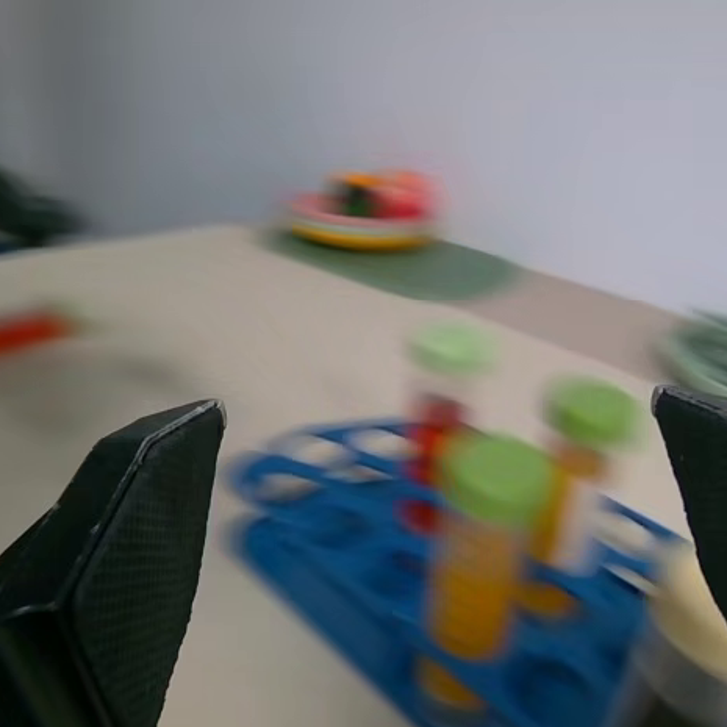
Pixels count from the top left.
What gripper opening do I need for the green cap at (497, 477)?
The green cap at (497, 477): about 3.3 centimeters.

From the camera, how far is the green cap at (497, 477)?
Roughly 18.6 centimeters.

